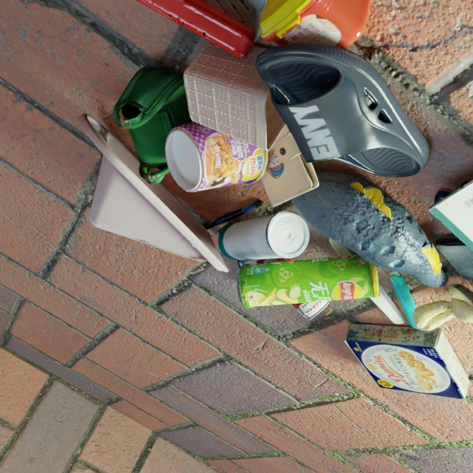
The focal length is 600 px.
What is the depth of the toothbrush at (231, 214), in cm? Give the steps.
Edges: (205, 227), (263, 202)
Real size parallel to the image plane: about 10.7 cm
Size in pixels = sqrt((263 - 205)^2 + (227 - 202)^2) = 63 px
Distance = focal length * real size / size in pixels = 600 * 10.7 / 63 = 101.9 cm
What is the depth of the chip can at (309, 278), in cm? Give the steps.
Edges: (238, 287), (378, 276)
Real size parallel to the image plane: about 22.0 cm
Size in pixels = sqrt((378 - 238)^2 + (287 - 276)^2) = 140 px
Distance = focal length * real size / size in pixels = 600 * 22.0 / 140 = 94.3 cm
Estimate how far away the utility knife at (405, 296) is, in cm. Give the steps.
Edges: (393, 271), (418, 328)
Real size parallel to the image plane: about 10.3 cm
Size in pixels = sqrt((418 - 393)^2 + (328 - 271)^2) = 62 px
Distance = focal length * real size / size in pixels = 600 * 10.3 / 62 = 99.7 cm
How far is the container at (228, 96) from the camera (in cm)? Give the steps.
Edges: (256, 46), (256, 146)
Real size parallel to the image plane: about 11.9 cm
Size in pixels = 146 - 46 = 100 px
Distance = focal length * real size / size in pixels = 600 * 11.9 / 100 = 71.4 cm
